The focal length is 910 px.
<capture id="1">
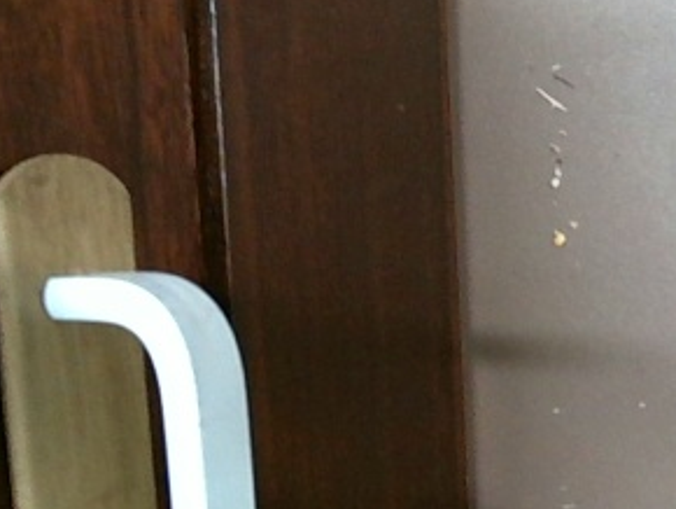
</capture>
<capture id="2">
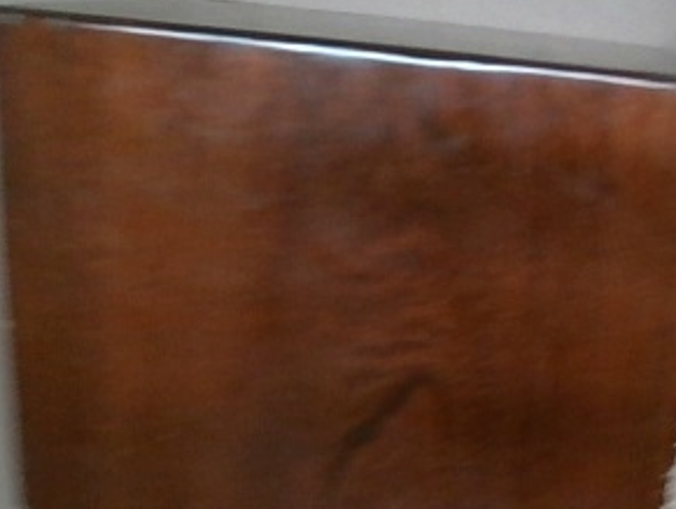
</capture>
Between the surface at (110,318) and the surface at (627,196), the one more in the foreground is the surface at (627,196).
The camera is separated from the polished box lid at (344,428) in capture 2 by 34.5 centimeters.
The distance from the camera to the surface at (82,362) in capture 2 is 35.6 centimeters.
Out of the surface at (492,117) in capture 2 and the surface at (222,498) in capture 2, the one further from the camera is the surface at (222,498) in capture 2.
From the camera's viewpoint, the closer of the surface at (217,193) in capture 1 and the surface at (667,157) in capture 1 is the surface at (217,193) in capture 1.
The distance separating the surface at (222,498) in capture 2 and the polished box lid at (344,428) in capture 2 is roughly 5.9 centimeters.
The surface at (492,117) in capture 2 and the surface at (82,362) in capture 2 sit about 17.9 centimeters from each other.
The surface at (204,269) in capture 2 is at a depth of 33.6 centimeters.
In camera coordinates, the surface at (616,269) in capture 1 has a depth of 26.1 centimeters.
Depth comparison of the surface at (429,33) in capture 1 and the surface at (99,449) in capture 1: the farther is the surface at (429,33) in capture 1.
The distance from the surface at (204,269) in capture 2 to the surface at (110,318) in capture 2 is 4.2 centimeters.
